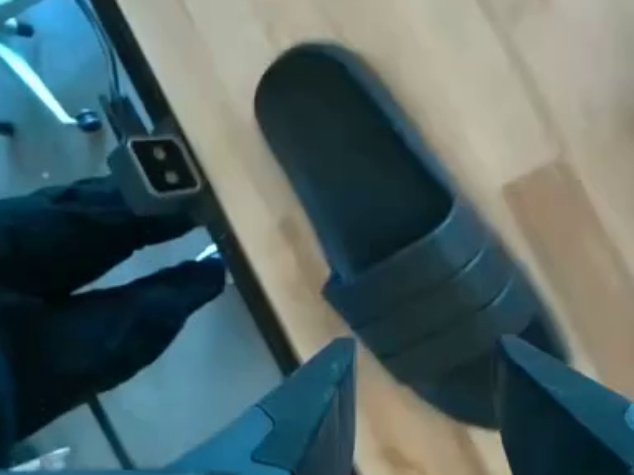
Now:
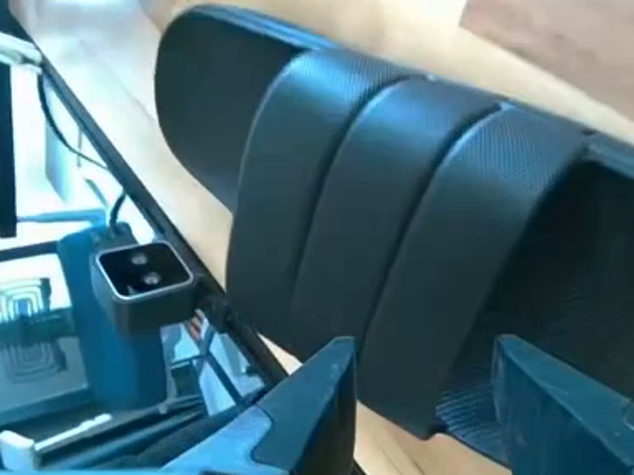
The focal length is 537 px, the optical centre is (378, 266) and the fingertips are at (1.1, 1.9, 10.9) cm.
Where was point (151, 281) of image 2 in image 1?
[170, 180]
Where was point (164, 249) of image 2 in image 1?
[175, 149]
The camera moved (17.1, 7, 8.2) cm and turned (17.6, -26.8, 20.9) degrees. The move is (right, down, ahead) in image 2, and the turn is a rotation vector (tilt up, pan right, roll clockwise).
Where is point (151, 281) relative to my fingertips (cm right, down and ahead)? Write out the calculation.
Same point in image 1: (170, 180)
Lens distortion: small
Without the rotation = (170, 180) rotated by (-17.6, 26.8, -20.9) degrees = (441, 377)
Parallax in x = 441 - 151 = 290 px
Pixels from centre = 441 - 378 = 63 px
Depth = (focal length * move right - pixels from centre * move ahead) / parallax = (537 * 17.1 - 63 * 8.2) / 290 = (9182.7 - 516.6) / 290 = 8666.1 / 290 = 29.9 cm
Right of the camera ≈ -12.8 cm
Down from the camera ≈ 0.8 cm
From the fingertips = (right, down, depth) - fingertips = (-12.8, 0.8, 29.9) - (1.1, 1.9, 10.9) = (-13.9, -1.1, 19.0) cm
Between the fingers? no
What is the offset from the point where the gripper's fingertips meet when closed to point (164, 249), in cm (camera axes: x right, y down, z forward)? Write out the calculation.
Same point in image 1: (175, 149)
Lens distortion: small
Without the rotation = (175, 149) rotated by (-17.6, 26.8, -20.9) degrees = (436, 347)
Parallax in x = 436 - 164 = 272 px
Pixels from centre = 436 - 378 = 58 px
Depth = (focal length * move right - pixels from centre * move ahead) / parallax = (537 * 17.1 - 58 * 8.2) / 272 = (9182.7 - 475.6) / 272 = 8707.1 / 272 = 32.0 cm
Right of the camera = (x - centre x) * depth / focal length = (164 - 378) * 32.0 / 537 = -12.8 cm
Down from the camera = (y - centre y) * depth / focal length = (249 - 266) * 32.0 / 537 = -1.0 cm
From the fingertips = (right, down, depth) - fingertips = (-12.8, -1.0, 32.0) - (1.1, 1.9, 10.9) = (-13.9, -2.9, 21.1) cm
Between the fingers? no
